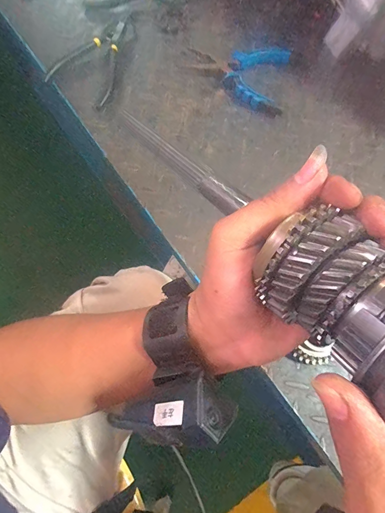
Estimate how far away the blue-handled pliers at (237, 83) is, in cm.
42.5
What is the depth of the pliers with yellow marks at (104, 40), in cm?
43.4
